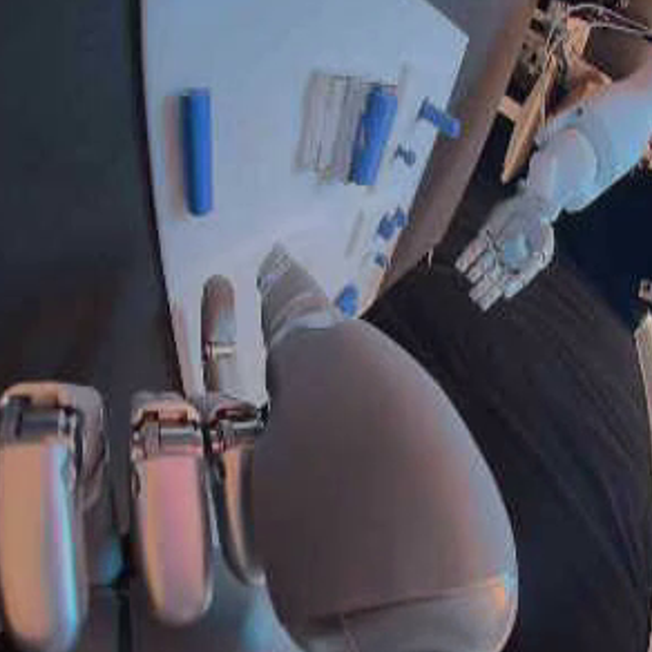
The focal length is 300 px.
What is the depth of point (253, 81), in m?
0.135
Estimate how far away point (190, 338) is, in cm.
21.7
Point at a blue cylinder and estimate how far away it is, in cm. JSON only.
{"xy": [195, 106], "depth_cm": 10.9}
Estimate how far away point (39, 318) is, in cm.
12.5
